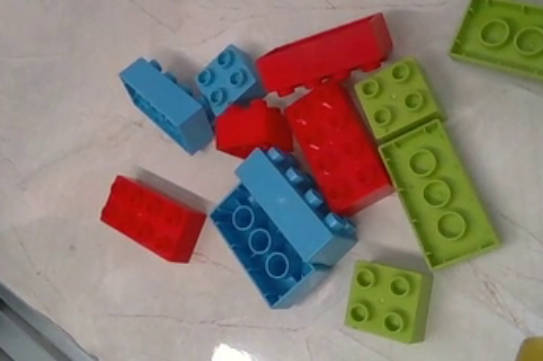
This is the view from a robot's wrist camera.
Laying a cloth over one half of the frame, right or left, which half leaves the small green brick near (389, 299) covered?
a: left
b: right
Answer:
b
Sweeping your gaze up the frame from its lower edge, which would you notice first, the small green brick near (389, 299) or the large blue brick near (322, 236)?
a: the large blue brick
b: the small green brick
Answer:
b
